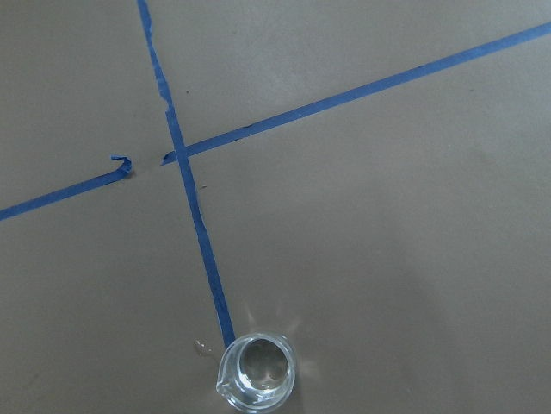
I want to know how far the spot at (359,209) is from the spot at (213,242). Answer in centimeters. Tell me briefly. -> approx 12.8 centimeters
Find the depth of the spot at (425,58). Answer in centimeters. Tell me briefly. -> Estimated at 36.0 centimeters.
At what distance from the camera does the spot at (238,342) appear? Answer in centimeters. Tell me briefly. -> 31.7 centimeters from the camera.
